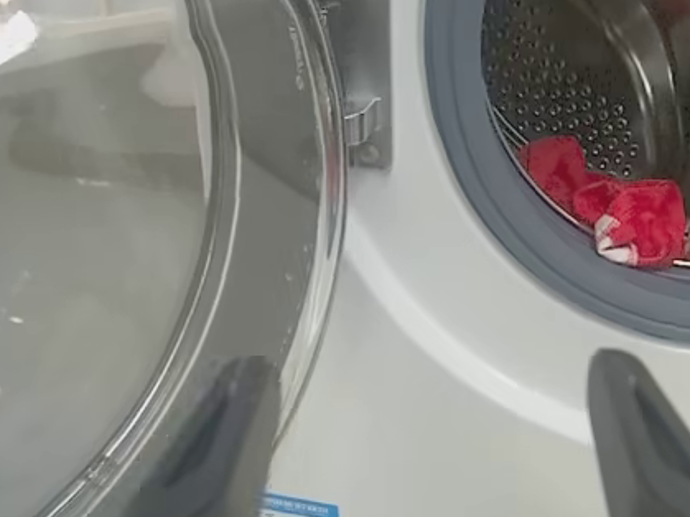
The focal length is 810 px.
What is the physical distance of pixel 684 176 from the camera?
781 millimetres

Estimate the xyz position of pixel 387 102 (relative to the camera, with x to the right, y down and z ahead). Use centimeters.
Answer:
(2.6, -8.7, 46.2)

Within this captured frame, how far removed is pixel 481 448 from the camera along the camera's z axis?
53.3cm

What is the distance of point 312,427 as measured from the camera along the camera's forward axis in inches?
22.25

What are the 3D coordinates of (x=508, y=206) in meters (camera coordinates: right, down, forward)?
(0.097, -0.029, 0.471)

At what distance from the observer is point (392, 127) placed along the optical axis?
1.538 ft

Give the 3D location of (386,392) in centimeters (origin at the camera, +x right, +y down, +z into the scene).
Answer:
(2.9, 9.2, 53.3)

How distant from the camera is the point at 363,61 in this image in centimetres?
45.3

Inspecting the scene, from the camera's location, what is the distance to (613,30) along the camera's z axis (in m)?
0.76

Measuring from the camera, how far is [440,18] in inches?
16.97

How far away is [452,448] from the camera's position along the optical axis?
54.1cm

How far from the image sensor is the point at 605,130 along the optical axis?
2.618 feet
